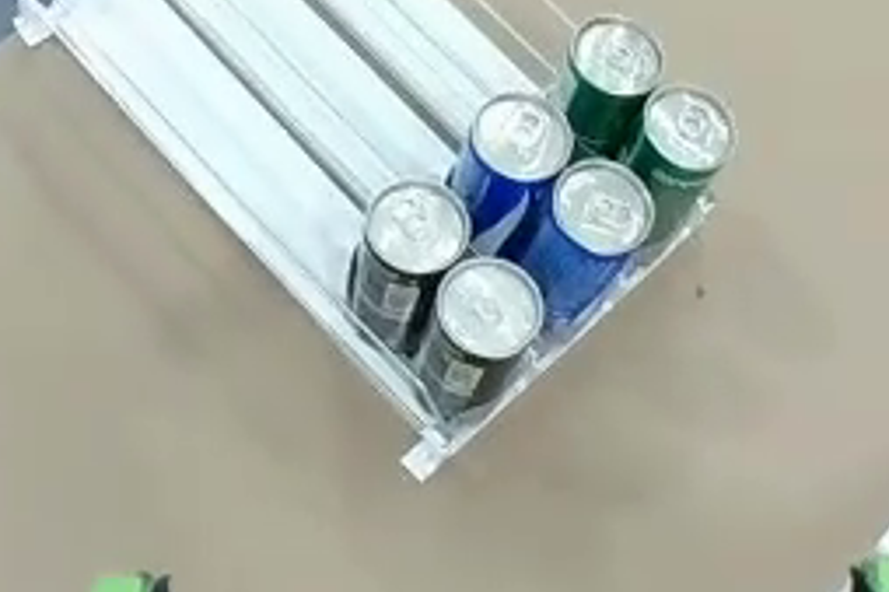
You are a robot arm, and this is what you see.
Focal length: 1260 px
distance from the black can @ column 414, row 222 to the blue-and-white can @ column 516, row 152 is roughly 2.4 in
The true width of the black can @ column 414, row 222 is 1.7 in.
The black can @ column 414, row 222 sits 24.2 in from the camera.
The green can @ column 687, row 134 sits 25.6 in from the camera.
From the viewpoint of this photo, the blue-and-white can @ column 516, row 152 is 24.5 in away.
